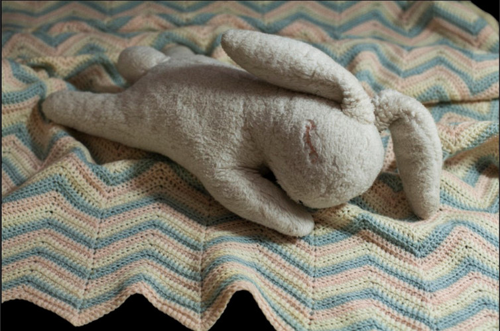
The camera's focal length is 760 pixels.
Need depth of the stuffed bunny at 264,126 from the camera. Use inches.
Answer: 24.4 in
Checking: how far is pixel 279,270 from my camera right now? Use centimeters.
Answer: 63.5 cm
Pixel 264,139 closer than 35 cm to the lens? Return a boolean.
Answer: False
